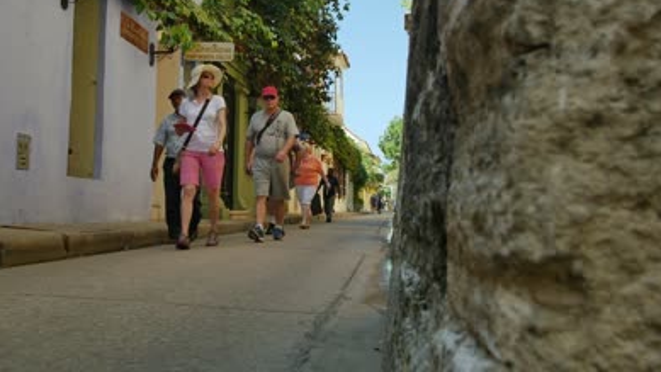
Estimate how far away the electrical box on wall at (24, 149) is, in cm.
813.3
